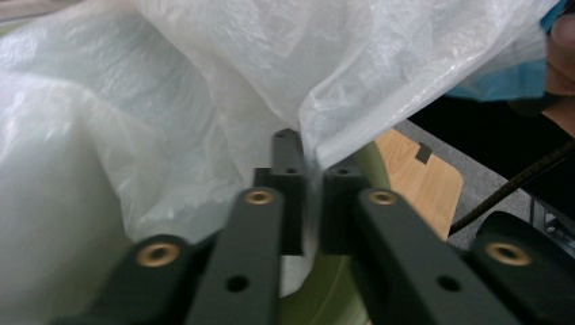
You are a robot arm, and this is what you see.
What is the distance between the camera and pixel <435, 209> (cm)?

41.4

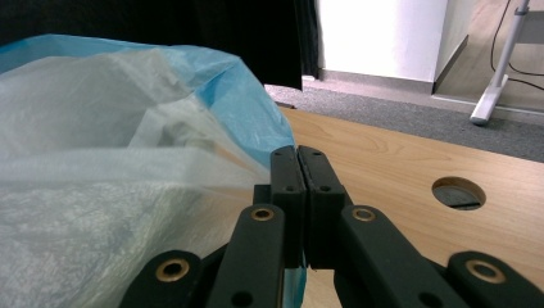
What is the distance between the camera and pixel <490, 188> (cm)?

29.7

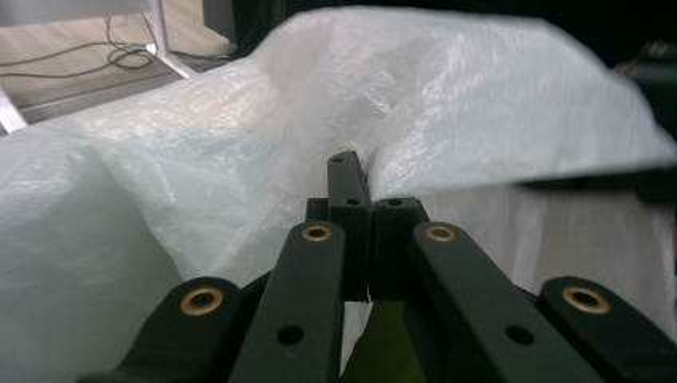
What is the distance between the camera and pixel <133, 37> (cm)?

198.4

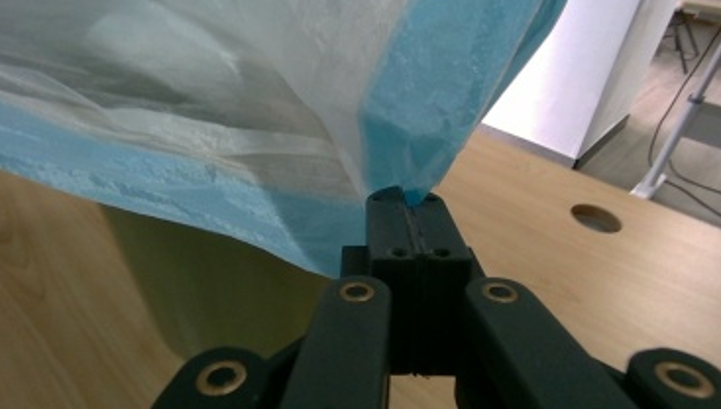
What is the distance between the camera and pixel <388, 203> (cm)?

11.7

